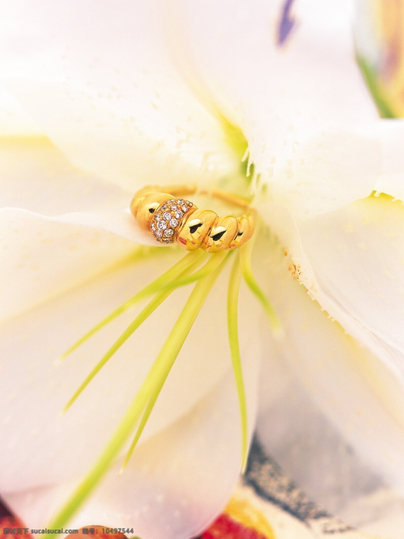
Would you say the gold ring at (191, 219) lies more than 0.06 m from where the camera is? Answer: Yes.
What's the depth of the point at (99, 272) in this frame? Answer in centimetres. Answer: I'd estimate 15.5 cm.
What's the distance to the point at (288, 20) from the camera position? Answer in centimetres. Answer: Approximately 12.1 cm.
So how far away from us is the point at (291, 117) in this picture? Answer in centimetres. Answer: The point at (291, 117) sits about 12.9 cm away.
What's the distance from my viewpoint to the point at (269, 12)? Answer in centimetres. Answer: 12.2 cm, roughly.
